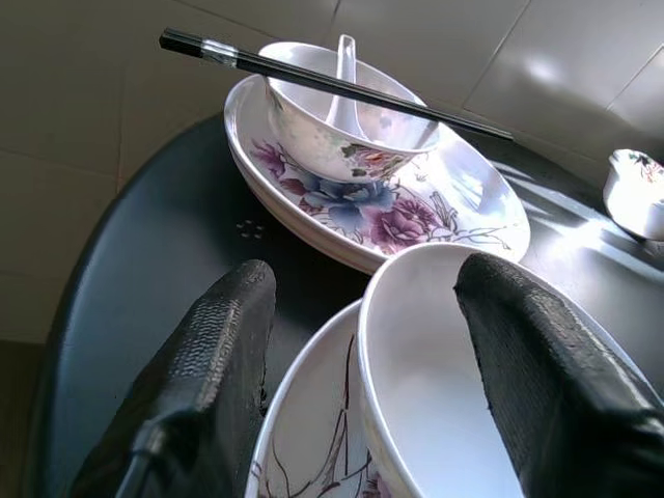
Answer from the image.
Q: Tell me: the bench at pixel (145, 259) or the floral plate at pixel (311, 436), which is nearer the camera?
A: floral plate
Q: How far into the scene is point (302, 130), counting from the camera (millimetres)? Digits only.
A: 252
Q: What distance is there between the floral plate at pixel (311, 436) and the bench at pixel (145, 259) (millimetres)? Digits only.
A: 111
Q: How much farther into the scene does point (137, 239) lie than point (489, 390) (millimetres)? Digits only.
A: 116
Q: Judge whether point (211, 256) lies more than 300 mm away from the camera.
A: no
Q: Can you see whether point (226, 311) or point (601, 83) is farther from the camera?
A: point (601, 83)
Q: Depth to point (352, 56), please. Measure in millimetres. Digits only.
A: 318
